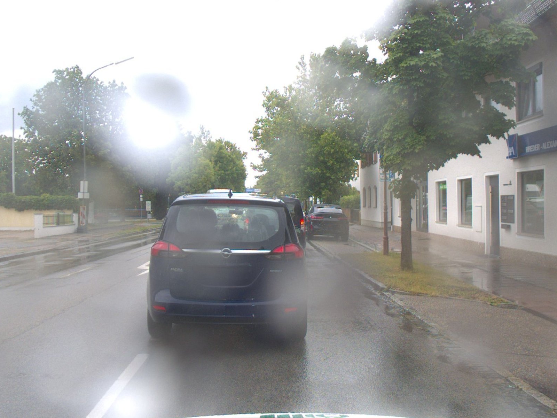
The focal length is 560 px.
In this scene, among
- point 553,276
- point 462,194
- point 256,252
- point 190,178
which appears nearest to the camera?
point 256,252

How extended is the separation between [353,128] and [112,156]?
17.1 m

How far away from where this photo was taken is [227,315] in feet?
18.4

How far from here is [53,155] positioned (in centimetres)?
3872

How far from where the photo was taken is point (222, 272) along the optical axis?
5.70m

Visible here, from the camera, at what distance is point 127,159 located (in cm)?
4123

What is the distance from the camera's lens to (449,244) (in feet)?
71.4

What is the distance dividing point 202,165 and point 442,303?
48.6m

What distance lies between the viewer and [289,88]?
3816 centimetres

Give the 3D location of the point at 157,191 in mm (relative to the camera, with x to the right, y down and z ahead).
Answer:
(-13031, -1849, 60648)

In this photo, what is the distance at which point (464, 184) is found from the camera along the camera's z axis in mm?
20670

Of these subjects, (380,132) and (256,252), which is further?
(380,132)

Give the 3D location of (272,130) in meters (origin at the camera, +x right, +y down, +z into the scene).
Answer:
(-0.44, -5.16, 38.67)

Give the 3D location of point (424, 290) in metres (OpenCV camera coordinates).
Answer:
(2.60, 1.38, 10.05)

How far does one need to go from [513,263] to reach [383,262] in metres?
3.47

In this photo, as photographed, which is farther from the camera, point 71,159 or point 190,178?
point 190,178

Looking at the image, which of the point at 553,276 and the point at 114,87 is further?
the point at 114,87

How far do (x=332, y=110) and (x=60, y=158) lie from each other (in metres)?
19.7

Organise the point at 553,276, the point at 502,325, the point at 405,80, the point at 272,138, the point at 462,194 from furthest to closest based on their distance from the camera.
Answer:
the point at 272,138, the point at 462,194, the point at 553,276, the point at 405,80, the point at 502,325

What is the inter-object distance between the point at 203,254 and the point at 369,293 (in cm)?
531

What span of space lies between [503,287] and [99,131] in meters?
33.6

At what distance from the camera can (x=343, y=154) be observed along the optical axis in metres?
36.9

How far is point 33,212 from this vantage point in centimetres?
3324
